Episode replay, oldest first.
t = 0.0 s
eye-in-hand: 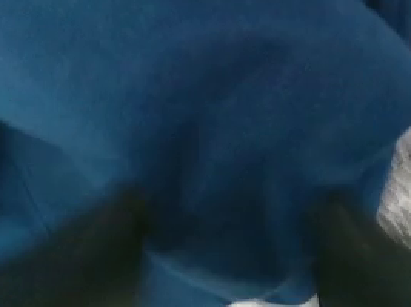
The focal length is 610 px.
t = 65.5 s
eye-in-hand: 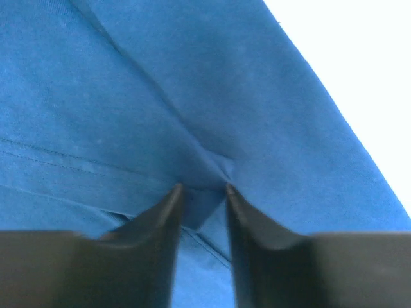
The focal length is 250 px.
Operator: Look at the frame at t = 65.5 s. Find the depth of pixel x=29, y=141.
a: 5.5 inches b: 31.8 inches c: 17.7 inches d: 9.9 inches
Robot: a
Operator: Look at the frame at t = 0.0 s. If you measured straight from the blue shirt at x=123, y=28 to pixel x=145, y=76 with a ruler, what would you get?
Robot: 0.4 inches
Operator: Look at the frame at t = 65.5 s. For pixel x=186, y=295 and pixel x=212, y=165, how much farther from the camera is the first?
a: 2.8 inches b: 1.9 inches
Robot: b
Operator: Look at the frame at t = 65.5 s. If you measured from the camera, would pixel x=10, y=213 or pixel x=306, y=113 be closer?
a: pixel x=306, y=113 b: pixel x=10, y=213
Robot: a
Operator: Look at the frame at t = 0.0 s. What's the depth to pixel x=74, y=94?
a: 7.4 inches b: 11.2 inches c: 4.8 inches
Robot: c
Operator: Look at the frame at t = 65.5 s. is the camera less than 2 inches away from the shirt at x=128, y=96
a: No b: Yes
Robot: a
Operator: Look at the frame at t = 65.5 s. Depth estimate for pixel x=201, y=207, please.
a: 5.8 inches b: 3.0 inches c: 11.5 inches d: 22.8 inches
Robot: a
